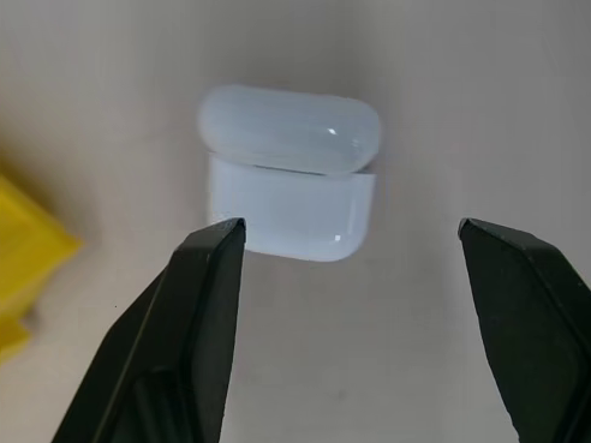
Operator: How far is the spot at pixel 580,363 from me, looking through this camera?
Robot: 0.062 meters
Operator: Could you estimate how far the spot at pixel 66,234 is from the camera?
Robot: 0.137 meters
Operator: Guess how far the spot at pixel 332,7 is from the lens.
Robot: 0.128 meters
